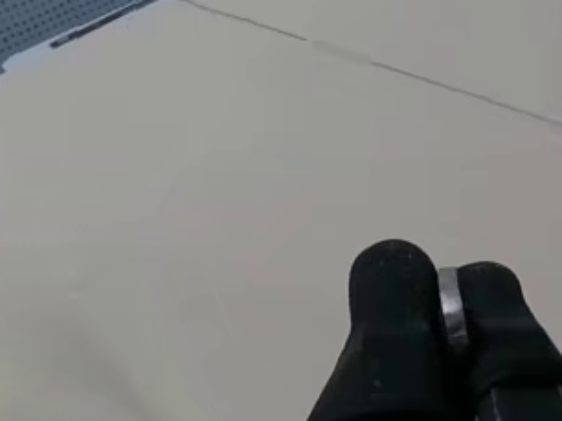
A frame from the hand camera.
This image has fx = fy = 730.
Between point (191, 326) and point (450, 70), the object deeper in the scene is point (450, 70).
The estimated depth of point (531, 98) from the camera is 13.4 inches.
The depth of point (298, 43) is 19.2 inches.
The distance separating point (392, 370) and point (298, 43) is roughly 17.1 inches.
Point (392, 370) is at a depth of 2.8 inches.
